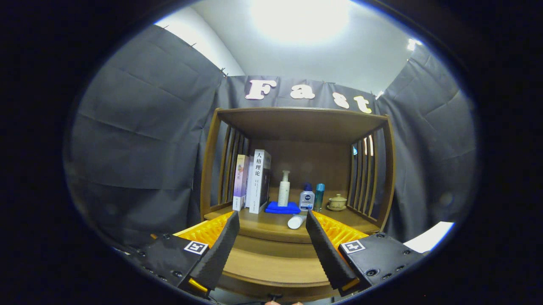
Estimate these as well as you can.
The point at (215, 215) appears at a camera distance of 374 mm.
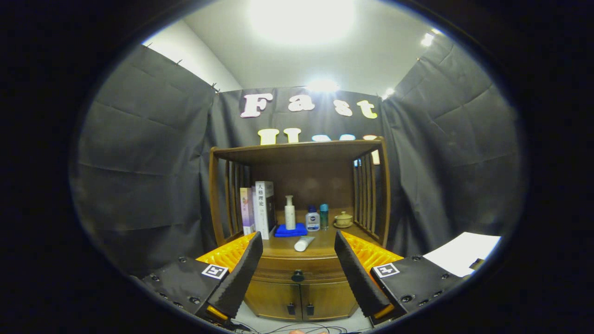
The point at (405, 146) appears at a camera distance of 1086 mm.
